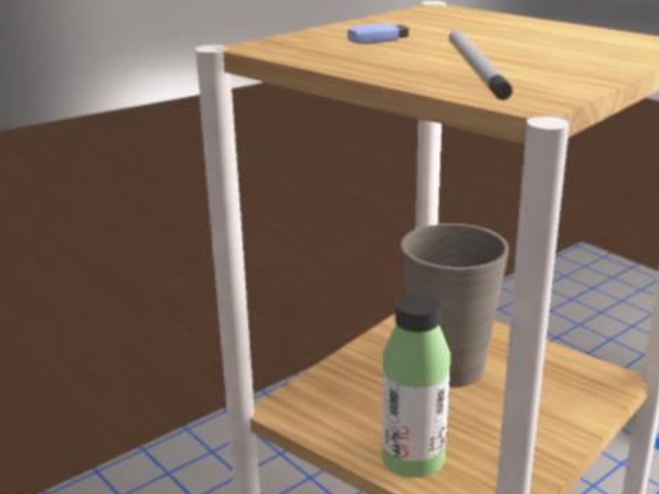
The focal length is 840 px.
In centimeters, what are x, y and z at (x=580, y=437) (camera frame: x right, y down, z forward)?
(18.7, 14.2, 61.1)

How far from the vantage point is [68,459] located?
2.311 metres

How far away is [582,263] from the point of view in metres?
1.509

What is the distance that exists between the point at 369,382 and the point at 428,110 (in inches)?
12.05

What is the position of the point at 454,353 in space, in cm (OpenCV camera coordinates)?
(9.7, 8.4, 65.6)

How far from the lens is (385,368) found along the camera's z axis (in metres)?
0.559

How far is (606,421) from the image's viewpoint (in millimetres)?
627

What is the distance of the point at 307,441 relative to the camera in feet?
2.036

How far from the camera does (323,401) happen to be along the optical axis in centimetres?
66.4

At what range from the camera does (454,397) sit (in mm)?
662

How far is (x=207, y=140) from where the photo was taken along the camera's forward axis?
554 millimetres

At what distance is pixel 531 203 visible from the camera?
0.405 m

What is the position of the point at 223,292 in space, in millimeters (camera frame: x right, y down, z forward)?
(-73, 31, 600)
